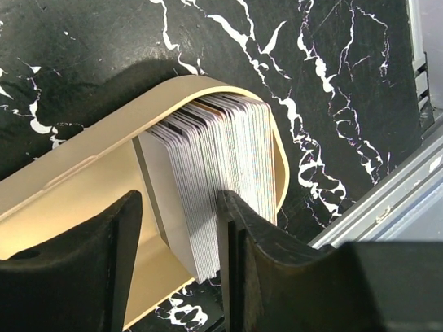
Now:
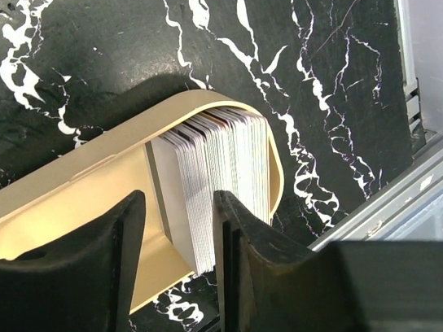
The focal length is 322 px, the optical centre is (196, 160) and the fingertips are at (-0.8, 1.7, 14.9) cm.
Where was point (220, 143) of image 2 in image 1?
[217, 135]
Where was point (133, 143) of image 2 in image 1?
[117, 141]
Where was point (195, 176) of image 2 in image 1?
[190, 173]
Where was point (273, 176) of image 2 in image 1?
[278, 169]
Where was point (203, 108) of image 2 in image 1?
[196, 96]
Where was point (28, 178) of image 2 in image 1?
[1, 186]
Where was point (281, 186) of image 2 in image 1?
[286, 179]
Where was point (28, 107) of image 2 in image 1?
out of view
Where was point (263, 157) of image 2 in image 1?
[266, 148]
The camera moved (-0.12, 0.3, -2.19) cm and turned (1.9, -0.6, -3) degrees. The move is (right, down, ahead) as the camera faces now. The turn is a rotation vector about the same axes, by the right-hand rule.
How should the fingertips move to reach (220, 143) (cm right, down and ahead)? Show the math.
Match in image 1: (217, 135)
Lens distortion: small
Without the rotation = (217, 135) rotated by (-1.9, 0.6, 3) degrees = (221, 147)
Parallax in y = 147 - 143 = 4 px, too small to triangulate
Estimated depth ≈ 15.8 cm
Right of the camera = (x - centre x) × depth / focal length = (220 - 196) × 15.8 / 322 = 1.2 cm
Down from the camera = (y - centre y) × depth / focal length = (143 - 160) × 15.8 / 322 = -0.8 cm
Offset = (right, down, depth) - fingertips = (1.2, -0.8, 15.8) - (-0.8, 1.7, 14.9) = (2.0, -2.5, 0.9) cm
Would the fingertips close on that exact spot? no
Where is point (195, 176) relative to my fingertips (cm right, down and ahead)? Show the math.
Match in image 1: (190, 173)
Lens distortion: small
Without the rotation = (190, 173) rotated by (-1.9, 0.6, 3) degrees = (192, 183)
Parallax in y = 183 - 176 = 7 px, too small to triangulate
Estimated depth ≈ 16.1 cm
Right of the camera = (x - centre x) × depth / focal length = (195 - 196) × 16.1 / 322 = -0.1 cm
Down from the camera = (y - centre y) × depth / focal length = (176 - 160) × 16.1 / 322 = 0.8 cm
Offset = (right, down, depth) - fingertips = (-0.1, 0.8, 16.1) - (-0.8, 1.7, 14.9) = (0.7, -0.9, 1.2) cm
Would the fingertips close on that exact spot? maybe
